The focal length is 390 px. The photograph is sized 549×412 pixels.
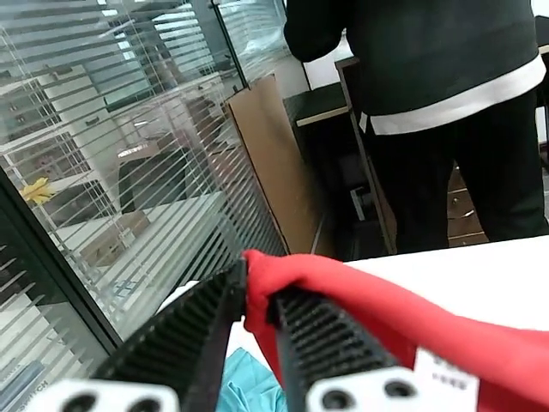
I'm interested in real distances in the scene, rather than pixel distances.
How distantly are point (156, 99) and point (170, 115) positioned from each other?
4.8 centimetres

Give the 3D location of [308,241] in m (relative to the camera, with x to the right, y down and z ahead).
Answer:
(0.171, 0.162, 1.564)

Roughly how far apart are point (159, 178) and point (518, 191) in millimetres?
817

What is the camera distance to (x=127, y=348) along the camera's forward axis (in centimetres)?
8.8

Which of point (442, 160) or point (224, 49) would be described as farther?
point (224, 49)

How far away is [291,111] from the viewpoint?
1.665 metres

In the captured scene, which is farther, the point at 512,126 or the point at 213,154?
the point at 213,154

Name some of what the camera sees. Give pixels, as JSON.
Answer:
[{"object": "red shirt", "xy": [386, 318]}]

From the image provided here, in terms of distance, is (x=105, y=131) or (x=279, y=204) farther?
(x=279, y=204)

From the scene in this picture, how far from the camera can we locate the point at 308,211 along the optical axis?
1.630 meters

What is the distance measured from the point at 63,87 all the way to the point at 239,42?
772 millimetres

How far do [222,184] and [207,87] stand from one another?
0.267m

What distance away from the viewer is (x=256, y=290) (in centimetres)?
11.9

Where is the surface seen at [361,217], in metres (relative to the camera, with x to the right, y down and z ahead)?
(0.479, 0.082, 1.952)

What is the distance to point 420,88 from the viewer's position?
74.7 centimetres

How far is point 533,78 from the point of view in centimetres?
73.5

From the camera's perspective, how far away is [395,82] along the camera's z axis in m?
0.760

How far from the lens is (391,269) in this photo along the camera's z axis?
1.975 feet
